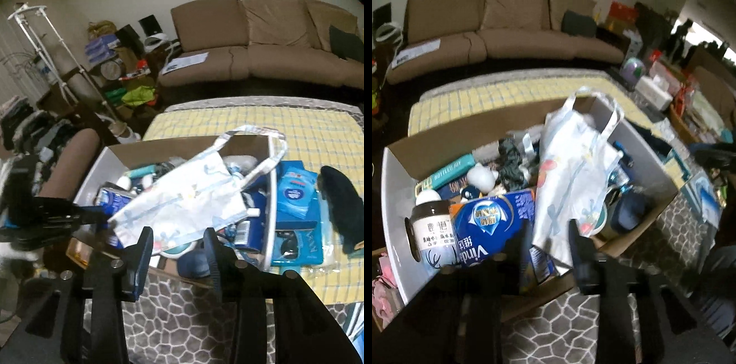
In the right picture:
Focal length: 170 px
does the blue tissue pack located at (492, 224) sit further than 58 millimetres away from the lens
Yes
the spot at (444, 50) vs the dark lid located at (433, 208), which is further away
The spot at (444, 50).
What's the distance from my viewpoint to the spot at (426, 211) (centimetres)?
Roughly 16.2 centimetres from the viewpoint.
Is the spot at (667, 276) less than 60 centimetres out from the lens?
Yes
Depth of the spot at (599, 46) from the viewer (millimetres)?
Roughly 1086 millimetres.
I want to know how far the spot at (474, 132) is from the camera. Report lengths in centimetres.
Maybe 24.1 centimetres.
